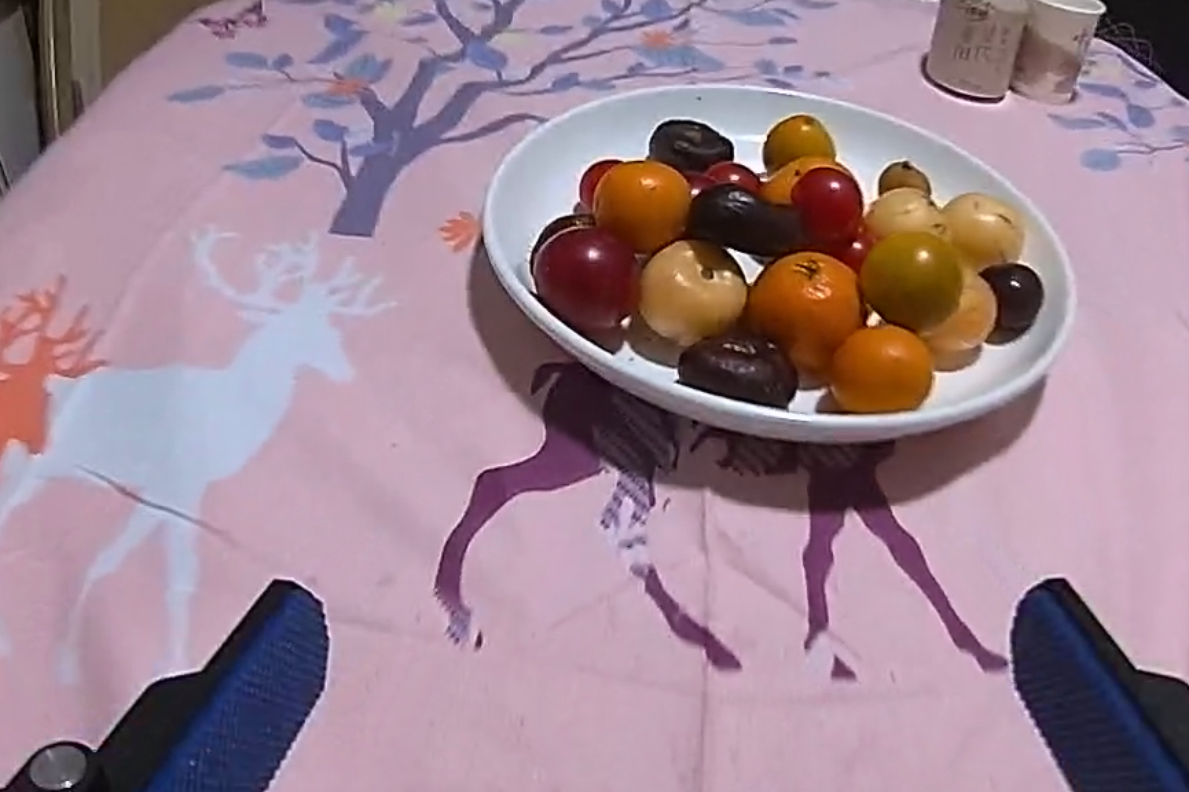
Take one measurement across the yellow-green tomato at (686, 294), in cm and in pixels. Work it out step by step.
Real size ≈ 4.0 cm
Edges: (645, 322), (734, 262)
Size in pixels = √((734 − 645)² + (322 − 262)²) = 107 px
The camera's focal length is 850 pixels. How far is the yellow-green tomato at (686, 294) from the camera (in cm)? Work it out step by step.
Depth = focal length × real size / size in pixels = 850 × 4.0 / 107 = 31.8 cm
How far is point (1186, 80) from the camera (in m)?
1.409
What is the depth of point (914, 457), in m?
0.302
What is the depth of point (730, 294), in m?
0.311
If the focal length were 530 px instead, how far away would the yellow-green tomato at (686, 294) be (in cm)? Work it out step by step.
Depth = focal length × real size / size in pixels = 530 × 4.0 / 107 = 19.8 cm
